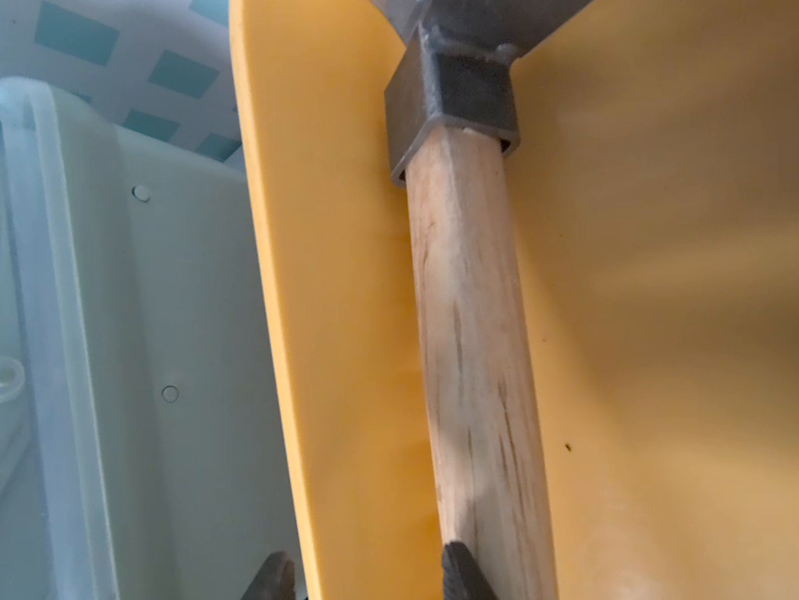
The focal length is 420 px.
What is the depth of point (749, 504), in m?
0.101
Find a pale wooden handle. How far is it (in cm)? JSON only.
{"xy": [491, 487], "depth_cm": 9.5}
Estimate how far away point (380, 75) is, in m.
0.143
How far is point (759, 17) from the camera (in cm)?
9.4
